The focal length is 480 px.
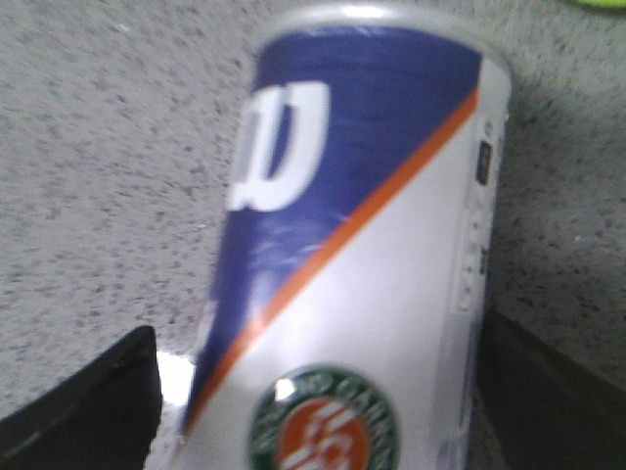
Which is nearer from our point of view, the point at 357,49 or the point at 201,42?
the point at 357,49

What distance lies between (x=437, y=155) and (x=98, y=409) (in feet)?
0.27

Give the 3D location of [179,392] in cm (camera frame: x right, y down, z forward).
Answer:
(-4.8, 6.2, 17.8)

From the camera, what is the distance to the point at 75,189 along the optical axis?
198 millimetres

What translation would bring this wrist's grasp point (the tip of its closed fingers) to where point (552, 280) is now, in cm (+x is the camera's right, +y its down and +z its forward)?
(7.9, -1.3, 4.7)

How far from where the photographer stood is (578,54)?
6.87 inches

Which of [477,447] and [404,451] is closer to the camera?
[404,451]

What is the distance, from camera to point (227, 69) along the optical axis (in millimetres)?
196

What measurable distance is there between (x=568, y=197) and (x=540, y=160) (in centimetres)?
1.6

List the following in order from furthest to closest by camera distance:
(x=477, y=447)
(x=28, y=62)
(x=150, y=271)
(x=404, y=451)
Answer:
(x=28, y=62) > (x=150, y=271) > (x=477, y=447) > (x=404, y=451)

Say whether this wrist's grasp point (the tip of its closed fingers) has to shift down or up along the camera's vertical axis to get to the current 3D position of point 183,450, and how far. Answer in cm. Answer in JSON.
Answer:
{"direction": "down", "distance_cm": 1.9}

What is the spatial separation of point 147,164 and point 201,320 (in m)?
0.07

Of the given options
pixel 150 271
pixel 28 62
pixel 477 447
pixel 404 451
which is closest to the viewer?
pixel 404 451

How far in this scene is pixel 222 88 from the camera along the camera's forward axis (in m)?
0.20

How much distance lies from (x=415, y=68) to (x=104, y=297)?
0.478ft

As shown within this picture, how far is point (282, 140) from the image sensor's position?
0.11m

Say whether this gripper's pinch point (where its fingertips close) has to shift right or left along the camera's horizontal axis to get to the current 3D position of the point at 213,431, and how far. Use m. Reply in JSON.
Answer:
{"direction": "left", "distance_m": 0.023}

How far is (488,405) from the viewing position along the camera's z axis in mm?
111

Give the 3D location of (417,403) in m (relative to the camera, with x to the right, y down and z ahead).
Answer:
(0.022, 0.037, 0.099)

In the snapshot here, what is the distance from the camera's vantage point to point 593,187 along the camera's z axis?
0.545 feet

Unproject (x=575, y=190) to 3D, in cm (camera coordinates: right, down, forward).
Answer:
(9.1, -1.1, 16.7)

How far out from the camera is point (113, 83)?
20.3 cm

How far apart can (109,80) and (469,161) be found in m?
0.16

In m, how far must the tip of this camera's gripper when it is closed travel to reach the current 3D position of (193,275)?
0.08

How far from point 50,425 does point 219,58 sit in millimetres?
158

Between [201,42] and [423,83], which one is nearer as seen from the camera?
[423,83]

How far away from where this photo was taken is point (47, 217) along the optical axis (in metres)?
0.20
